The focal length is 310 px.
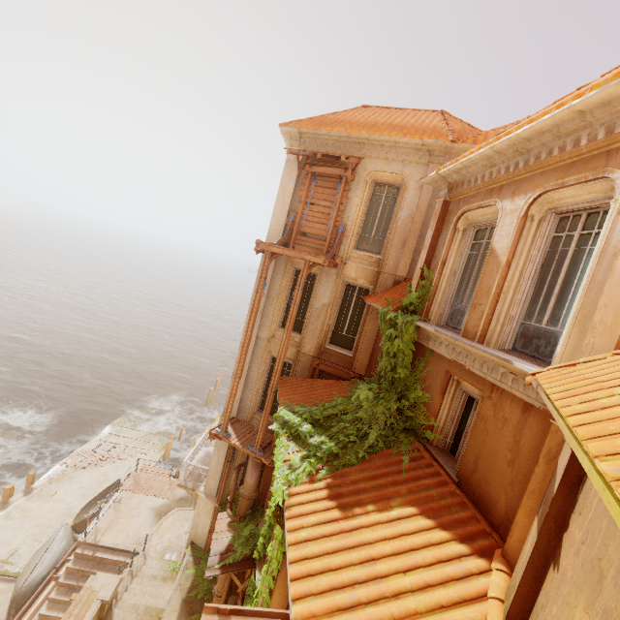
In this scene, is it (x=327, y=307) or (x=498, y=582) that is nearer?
(x=498, y=582)

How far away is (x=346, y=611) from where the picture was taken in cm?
402

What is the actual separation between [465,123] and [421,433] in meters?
12.5

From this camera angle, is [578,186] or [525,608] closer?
[525,608]

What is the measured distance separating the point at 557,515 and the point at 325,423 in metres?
5.44

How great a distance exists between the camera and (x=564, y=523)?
335cm

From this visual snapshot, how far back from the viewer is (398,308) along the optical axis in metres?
8.83

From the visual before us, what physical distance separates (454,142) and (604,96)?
20.1ft

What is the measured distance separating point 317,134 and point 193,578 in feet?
60.4

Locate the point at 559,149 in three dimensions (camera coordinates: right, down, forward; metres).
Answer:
(4.14, -2.66, 5.14)

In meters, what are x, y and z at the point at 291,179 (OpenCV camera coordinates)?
(-0.75, -5.19, 12.35)

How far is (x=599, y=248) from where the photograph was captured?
4387 millimetres

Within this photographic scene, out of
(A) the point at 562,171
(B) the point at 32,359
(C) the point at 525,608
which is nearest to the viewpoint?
(C) the point at 525,608

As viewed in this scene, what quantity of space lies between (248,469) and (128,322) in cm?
7438

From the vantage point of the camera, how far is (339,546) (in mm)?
4883

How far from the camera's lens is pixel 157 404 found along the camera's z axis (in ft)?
136

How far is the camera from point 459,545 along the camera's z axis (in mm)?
4641

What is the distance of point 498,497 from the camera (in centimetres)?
493

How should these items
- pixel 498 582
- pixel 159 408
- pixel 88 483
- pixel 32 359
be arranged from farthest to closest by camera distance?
pixel 32 359, pixel 159 408, pixel 88 483, pixel 498 582

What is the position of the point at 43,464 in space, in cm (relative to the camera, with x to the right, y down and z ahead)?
(-2362, 1368, 2744)

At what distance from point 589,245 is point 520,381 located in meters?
2.37

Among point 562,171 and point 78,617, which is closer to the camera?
point 562,171

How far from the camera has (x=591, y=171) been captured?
461 centimetres
